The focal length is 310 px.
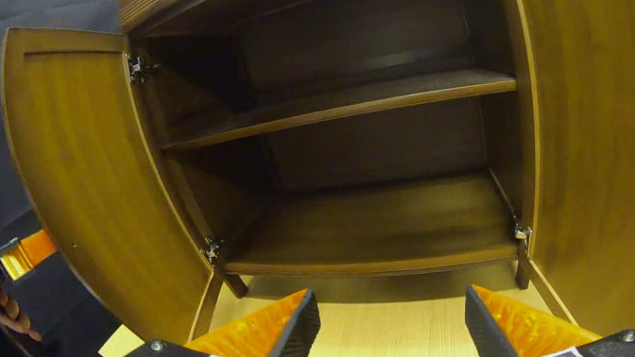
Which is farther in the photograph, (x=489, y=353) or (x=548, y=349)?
(x=489, y=353)

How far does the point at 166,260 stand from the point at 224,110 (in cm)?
28.8

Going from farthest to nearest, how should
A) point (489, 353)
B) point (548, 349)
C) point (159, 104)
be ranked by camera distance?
point (159, 104) > point (489, 353) > point (548, 349)

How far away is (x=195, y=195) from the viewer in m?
0.416

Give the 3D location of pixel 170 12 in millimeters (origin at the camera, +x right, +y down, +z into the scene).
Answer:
(-187, -207, 273)

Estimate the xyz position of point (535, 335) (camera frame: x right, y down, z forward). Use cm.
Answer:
(7.5, 7.0, 7.6)

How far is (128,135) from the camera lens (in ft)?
1.054

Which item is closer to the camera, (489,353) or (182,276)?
(489,353)

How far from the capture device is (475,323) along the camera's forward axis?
0.111 meters

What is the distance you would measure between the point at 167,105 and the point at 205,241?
0.226m

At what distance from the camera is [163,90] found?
369 mm

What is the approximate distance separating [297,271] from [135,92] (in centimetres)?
35.4

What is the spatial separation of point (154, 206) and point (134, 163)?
2.68 inches

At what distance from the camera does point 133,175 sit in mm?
330

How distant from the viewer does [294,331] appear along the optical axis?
11.7 centimetres

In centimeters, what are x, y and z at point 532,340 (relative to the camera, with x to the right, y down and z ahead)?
(7.2, 7.1, 7.4)

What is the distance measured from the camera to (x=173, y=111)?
388 millimetres

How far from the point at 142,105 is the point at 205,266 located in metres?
0.276

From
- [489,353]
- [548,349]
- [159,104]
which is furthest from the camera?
[159,104]

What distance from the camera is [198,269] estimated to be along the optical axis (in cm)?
42.0

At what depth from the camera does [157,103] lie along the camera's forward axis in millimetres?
359

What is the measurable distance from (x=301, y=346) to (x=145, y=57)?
40.1cm

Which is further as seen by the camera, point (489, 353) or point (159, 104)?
point (159, 104)
